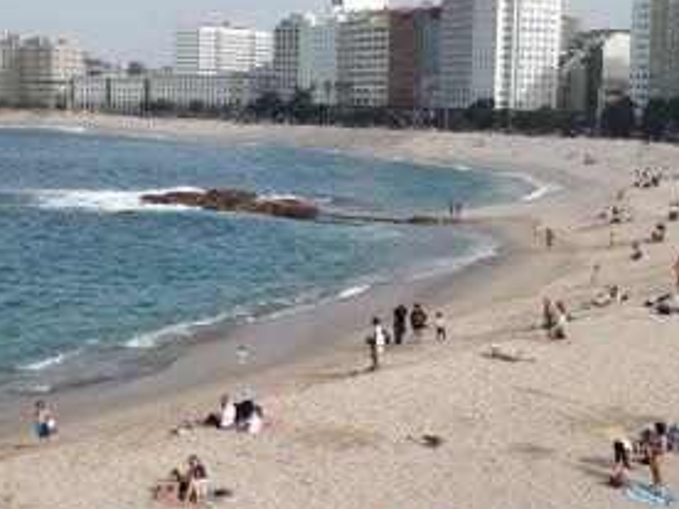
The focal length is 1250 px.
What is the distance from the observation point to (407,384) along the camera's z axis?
22893mm

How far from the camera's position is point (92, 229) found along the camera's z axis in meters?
53.0

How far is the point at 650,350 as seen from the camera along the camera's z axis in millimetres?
25884

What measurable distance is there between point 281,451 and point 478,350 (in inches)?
327

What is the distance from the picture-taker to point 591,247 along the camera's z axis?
46.5 meters

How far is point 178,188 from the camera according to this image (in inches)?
3128

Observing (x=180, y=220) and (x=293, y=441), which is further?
(x=180, y=220)

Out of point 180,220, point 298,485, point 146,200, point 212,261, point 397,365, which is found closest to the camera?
point 298,485

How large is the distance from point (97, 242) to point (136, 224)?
22.8 ft

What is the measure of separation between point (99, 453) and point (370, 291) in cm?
1899

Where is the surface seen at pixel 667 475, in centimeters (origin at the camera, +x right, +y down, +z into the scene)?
(453, 305, 1748)

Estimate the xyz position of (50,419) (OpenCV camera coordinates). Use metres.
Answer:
(-4.88, 2.78, 20.99)

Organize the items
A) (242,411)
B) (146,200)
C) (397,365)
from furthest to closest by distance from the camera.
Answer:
(146,200), (397,365), (242,411)

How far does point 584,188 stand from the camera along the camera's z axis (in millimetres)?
76274

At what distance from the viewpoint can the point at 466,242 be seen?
49.8m

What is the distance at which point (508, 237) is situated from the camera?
51.0 metres

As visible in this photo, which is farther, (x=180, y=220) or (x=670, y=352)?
(x=180, y=220)

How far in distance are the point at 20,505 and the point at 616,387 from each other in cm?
1135

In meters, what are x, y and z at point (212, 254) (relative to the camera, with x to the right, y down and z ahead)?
(-4.61, 0.00, 45.28)

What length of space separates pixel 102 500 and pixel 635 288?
871 inches

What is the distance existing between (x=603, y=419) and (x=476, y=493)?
4.64 m

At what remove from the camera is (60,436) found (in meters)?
20.5

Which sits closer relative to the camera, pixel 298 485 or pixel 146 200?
pixel 298 485
